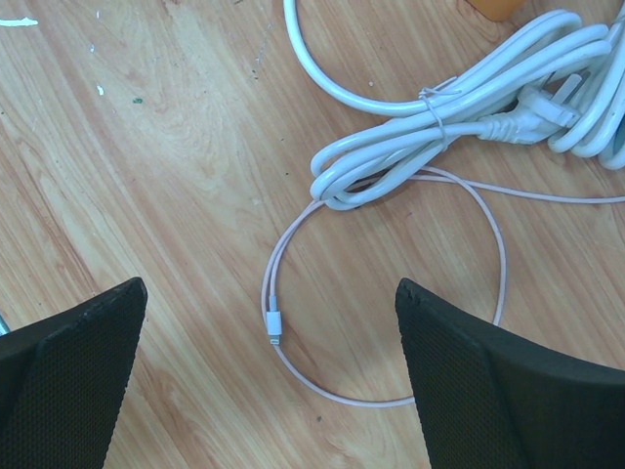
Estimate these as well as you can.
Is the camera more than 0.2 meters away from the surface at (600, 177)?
yep
